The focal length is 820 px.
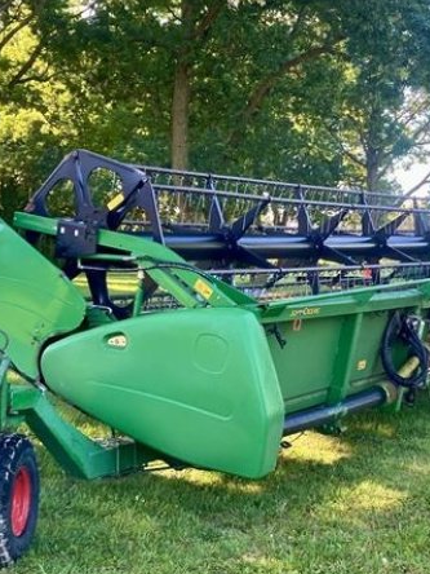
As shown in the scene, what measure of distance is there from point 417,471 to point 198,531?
1.74m

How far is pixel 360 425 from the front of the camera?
247 inches

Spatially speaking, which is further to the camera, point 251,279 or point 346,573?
point 251,279

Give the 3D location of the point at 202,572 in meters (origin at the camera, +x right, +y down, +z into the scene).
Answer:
(-0.05, 1.21, 3.46)

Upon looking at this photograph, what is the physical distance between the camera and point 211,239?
19.3ft

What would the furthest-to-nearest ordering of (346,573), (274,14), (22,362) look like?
(274,14), (22,362), (346,573)

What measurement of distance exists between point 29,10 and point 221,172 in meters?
4.58

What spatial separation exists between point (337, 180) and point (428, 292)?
46.5ft

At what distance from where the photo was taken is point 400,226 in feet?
26.7

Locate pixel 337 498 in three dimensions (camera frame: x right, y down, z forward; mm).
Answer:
(677, 1165, 4493)

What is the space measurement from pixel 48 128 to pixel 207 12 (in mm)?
6556

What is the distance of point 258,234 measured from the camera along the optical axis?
6.51 m

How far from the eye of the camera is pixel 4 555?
3415 mm

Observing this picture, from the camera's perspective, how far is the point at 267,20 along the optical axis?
1453cm

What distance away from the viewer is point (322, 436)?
5.94m

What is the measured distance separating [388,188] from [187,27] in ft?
64.2

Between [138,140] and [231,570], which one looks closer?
[231,570]

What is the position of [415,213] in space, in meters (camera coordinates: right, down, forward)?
(1.90, -0.69, 7.77)

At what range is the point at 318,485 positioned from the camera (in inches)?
186

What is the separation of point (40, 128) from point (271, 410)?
17.0 metres

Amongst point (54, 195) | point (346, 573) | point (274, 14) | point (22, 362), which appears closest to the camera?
point (346, 573)

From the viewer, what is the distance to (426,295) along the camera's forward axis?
5.39m

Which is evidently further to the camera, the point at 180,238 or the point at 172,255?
the point at 180,238
